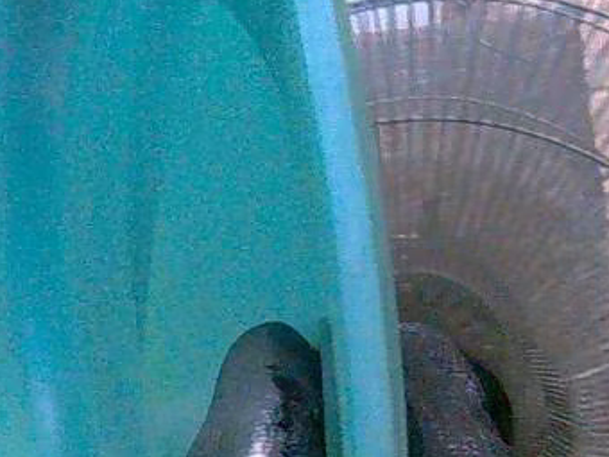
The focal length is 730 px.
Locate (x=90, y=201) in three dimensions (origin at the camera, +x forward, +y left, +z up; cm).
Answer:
(17.4, 5.2, 0.6)

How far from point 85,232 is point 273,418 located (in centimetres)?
12.5

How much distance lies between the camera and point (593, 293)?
14.25 inches

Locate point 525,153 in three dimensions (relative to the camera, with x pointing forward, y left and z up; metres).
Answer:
(0.353, -0.105, 0.035)

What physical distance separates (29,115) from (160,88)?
63 mm

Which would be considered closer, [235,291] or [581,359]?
[235,291]

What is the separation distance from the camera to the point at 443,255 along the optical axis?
1.254 ft

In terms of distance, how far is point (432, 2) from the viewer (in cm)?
34.5

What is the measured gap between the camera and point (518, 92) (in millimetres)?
346

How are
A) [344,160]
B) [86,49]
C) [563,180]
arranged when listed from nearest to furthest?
[344,160] < [86,49] < [563,180]

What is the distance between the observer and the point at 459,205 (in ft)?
1.218

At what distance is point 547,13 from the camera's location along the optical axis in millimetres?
331

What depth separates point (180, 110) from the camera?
12.7cm

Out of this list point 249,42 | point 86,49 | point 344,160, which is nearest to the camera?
point 344,160

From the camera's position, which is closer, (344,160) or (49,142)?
(344,160)

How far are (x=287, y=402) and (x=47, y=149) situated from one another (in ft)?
0.439

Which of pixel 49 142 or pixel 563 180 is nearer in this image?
pixel 49 142

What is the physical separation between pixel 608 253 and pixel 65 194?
0.880ft

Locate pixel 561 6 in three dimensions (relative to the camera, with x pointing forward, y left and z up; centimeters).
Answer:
(32.9, -11.1, 9.6)

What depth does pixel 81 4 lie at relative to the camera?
15.4cm

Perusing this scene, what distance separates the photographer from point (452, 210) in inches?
14.69

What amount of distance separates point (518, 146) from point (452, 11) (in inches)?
2.74
